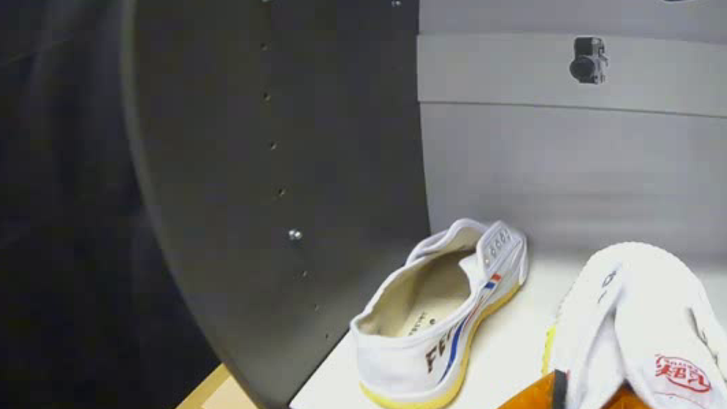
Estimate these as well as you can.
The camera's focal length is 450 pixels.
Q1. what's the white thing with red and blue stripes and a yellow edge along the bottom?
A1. it's a white slip-on style sneaker with a yellow sole.

Q2. Measure how much further back the spot at (611, 159) is relative to the spot located at (253, 133). (Unit: cm) Tell me briefly.
A2. by 10.0 cm

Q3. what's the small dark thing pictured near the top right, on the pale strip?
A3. a picture of a camera

Q4. Can you tell how far the pale back panel located at (603, 90) is from the camera in cm? Tell me briefly.
A4. Estimated at 33.5 cm.

Q5. Is the spot at (248, 386) more than 40 cm from where the picture was taken?
A5. No

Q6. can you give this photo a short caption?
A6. white sneakers beside a dark panel

